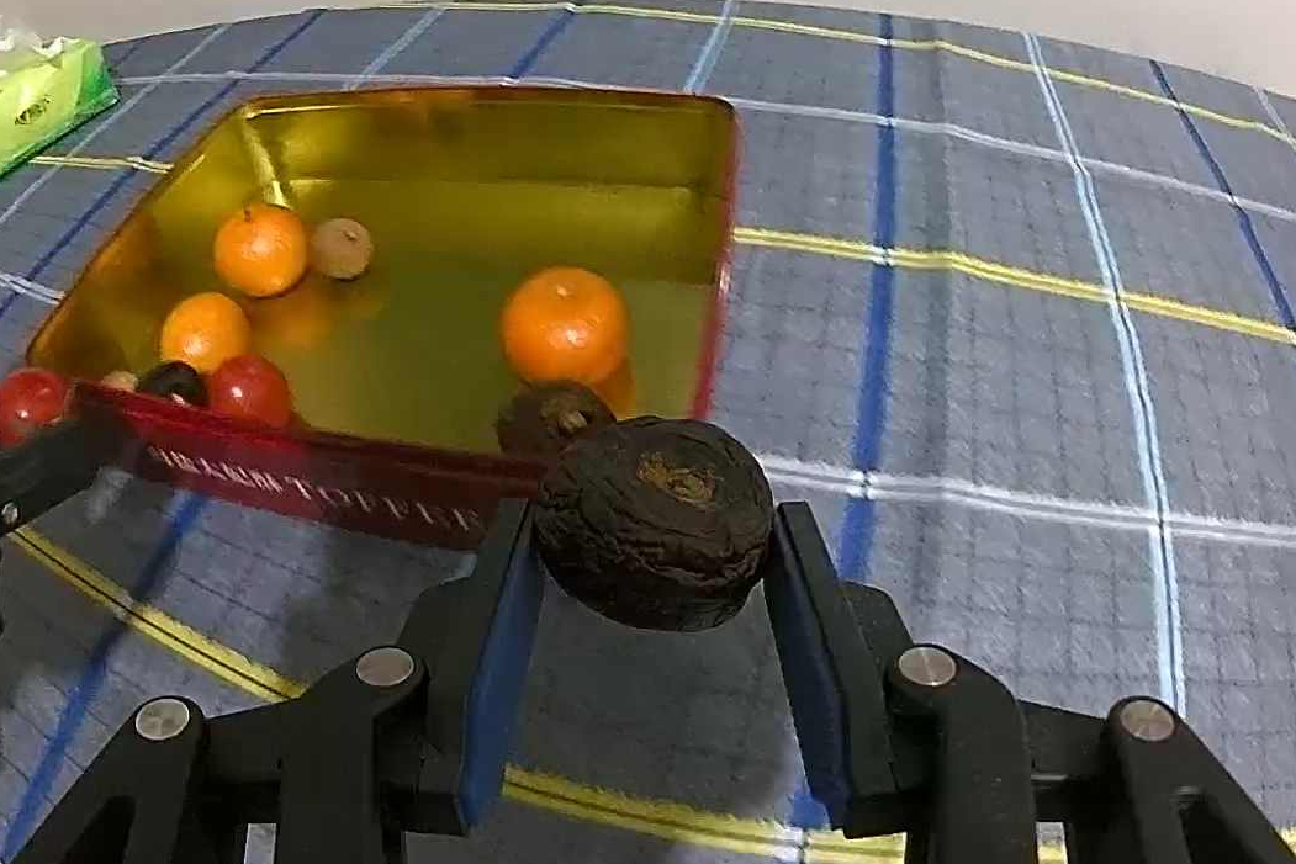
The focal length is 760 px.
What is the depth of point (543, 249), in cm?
30.4
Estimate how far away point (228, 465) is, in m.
0.201
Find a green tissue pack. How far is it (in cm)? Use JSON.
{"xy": [28, 90], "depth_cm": 39.3}
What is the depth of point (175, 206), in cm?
28.3
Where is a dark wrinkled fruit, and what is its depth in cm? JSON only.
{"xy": [652, 518], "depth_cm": 10.5}
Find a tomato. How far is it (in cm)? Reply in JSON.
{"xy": [248, 390], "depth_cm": 22.2}
